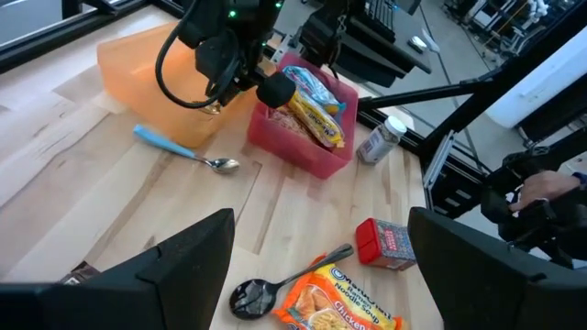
If a hand at the photo's centre retreats from the red-lidded tin located at <383, 246>, does it go right or left?
Answer: Left.
After turning this image 90 degrees to the left, is the red-lidded tin located at <383, 246> in the top or bottom half?
Answer: Top.
